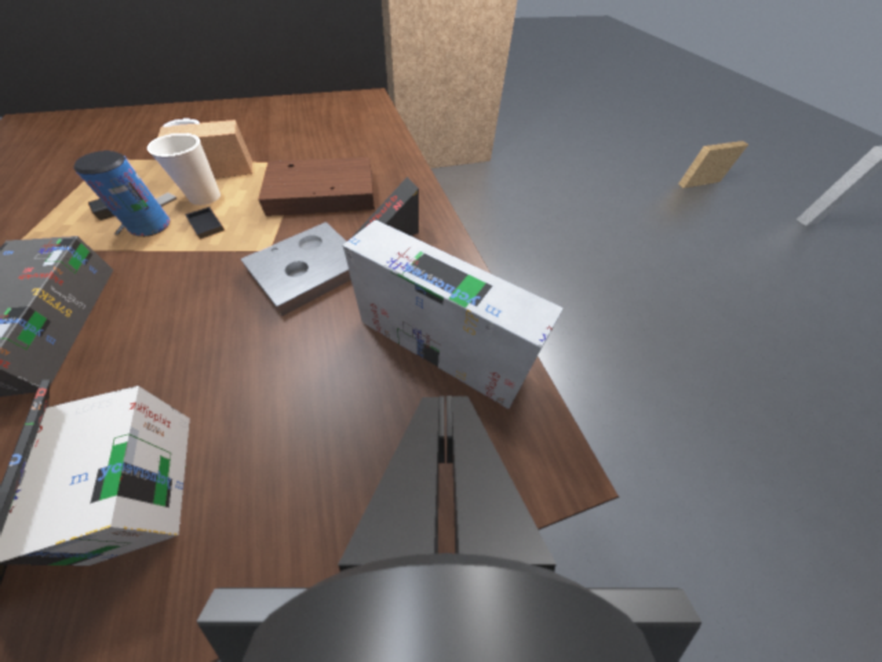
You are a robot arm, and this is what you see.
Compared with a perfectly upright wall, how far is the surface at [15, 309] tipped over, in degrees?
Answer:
89
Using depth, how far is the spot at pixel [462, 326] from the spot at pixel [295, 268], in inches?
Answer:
13.3
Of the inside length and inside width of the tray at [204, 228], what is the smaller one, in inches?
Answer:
1.5
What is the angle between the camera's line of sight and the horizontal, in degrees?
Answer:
54
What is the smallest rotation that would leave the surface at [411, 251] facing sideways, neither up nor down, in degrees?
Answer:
90
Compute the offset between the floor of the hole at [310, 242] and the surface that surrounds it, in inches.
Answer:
0.4
